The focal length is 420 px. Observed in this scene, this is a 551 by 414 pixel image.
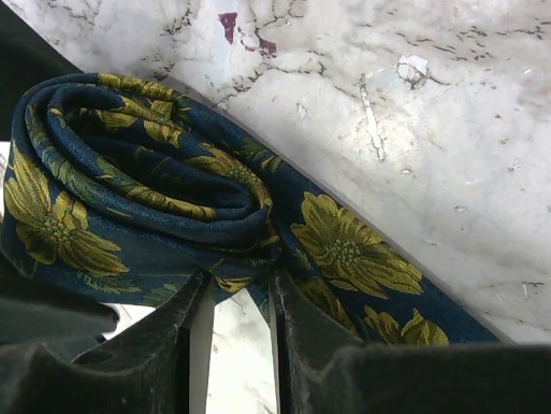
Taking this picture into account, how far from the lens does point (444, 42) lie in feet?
0.331

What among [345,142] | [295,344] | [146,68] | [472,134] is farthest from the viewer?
[146,68]

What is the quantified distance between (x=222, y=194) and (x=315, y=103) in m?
0.041

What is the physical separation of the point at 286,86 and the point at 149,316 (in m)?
0.078

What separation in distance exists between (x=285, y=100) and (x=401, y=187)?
0.146 ft

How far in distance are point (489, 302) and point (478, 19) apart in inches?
2.78

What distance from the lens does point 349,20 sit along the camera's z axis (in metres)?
0.113

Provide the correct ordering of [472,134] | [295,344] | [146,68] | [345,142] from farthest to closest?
[146,68]
[345,142]
[472,134]
[295,344]

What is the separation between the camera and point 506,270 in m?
0.108

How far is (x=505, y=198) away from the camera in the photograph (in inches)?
4.07

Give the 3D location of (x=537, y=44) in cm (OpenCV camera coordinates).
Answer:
(5.5, -3.4, 9.1)

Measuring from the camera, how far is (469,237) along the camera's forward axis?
0.364 ft

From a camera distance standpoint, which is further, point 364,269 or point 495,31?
point 364,269

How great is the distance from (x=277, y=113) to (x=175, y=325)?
7.5 cm

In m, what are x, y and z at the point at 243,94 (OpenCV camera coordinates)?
(-0.011, -0.037, 0.141)

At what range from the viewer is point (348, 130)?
12.3 cm

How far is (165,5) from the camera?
149 millimetres

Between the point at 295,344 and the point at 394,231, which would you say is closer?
the point at 295,344

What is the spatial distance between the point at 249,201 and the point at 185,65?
59 mm

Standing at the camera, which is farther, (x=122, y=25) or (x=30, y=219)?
(x=122, y=25)

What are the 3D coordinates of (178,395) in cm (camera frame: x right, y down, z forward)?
(-2.0, 3.8, 8.3)

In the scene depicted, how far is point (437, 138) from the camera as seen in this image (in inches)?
4.27

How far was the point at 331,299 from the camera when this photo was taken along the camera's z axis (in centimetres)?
13.5
